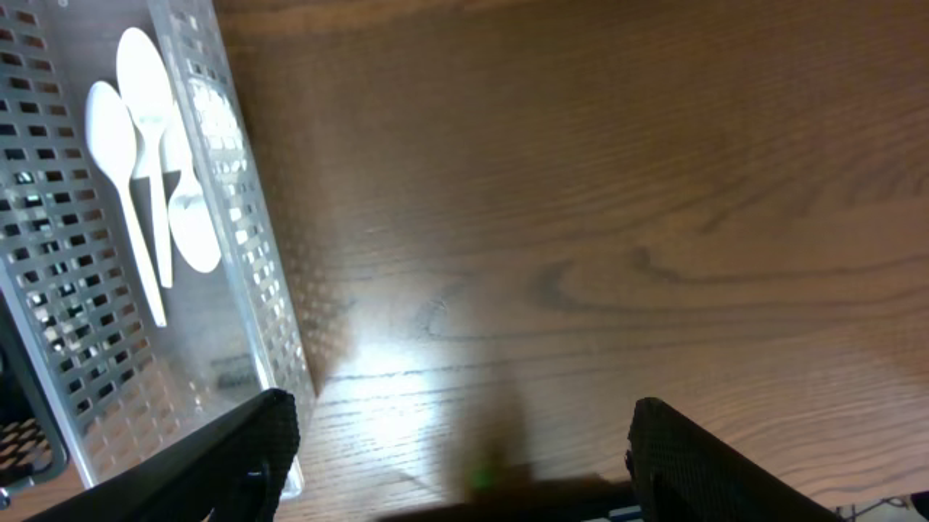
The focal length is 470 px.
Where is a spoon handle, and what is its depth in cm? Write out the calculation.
Position in the image: (150, 164)
Edge pixels: (148, 137), (163, 286)
Apparent size = √((163 - 148)² + (286 - 137)²) = 150 px
Actual size ≈ 10.3 cm
Depth = focal length × actual size / apparent size = 470 × 10.3 / 150 = 32.3 cm
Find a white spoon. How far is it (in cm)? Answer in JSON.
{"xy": [111, 132], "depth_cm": 30.4}
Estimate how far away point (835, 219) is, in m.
0.352
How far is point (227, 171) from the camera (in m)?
0.271
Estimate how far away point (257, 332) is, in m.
0.263
